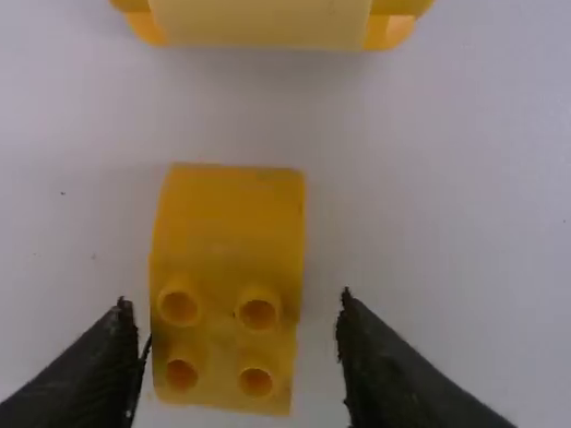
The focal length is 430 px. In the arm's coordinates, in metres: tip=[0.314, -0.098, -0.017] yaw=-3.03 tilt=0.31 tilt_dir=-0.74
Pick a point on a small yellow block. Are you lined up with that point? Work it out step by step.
Small yellow block: at (227, 281)
Where the gripper would land: (233, 324)
Error right in the picture ~ 0.002 m
Error up in the picture ~ 0.015 m
Picture right, in the arm's axes = (cos(yaw), sin(yaw)) = (cos(-3.03), sin(-3.03)) = (-0.994, -0.111)
Picture up, in the arm's axes = (-sin(yaw), cos(yaw)) = (0.111, -0.994)
Move = error right * picture right + error up * picture up = 0.002 * (-0.994, -0.111) + 0.015 * (0.111, -0.994) = (0.000, -0.015) m
Goal = tip + move = (0.314, -0.098) + (0.000, -0.015) = (0.314, -0.113) m
Length of the move = sqrt(0.000**2 + (-0.015)**2) = 0.015 m
Lined up (within 0.02 m)? 0.015 < 0.02, so yes
